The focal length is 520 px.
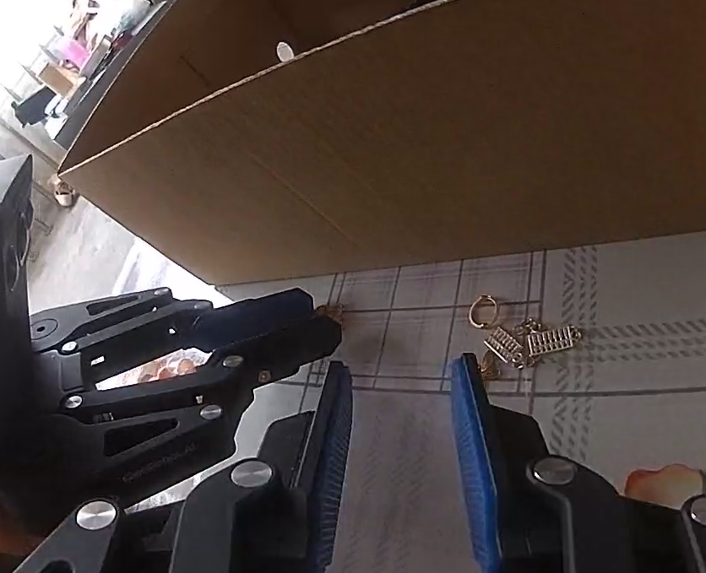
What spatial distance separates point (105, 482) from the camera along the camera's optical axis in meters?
0.135

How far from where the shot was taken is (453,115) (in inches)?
5.07

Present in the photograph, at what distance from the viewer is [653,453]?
0.424ft

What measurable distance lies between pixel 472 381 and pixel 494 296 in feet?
0.278

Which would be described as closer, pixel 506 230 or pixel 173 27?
pixel 506 230

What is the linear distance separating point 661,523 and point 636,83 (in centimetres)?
9.6

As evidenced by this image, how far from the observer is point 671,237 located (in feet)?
0.507

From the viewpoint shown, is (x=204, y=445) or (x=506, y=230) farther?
(x=506, y=230)

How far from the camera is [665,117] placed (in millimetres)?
109

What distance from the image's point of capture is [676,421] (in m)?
0.129

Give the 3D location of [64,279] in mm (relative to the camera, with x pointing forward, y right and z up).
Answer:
(1763, -1101, 9)

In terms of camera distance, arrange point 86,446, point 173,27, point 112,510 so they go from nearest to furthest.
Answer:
1. point 112,510
2. point 86,446
3. point 173,27

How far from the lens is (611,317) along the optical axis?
0.515 ft

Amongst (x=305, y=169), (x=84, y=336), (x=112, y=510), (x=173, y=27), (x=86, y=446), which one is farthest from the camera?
(x=173, y=27)

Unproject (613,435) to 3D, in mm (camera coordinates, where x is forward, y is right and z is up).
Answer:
(139, 78, -47)

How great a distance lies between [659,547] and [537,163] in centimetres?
10.8

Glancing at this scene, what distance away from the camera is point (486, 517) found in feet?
0.244

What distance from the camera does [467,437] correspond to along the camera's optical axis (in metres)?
0.095

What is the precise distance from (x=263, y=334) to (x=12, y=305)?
0.098 m

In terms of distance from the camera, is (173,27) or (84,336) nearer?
(84,336)

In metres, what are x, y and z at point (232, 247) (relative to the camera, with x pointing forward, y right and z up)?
(0.238, -0.056, 0.018)

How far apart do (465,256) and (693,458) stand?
11.4 cm

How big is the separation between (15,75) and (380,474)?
265.7 cm
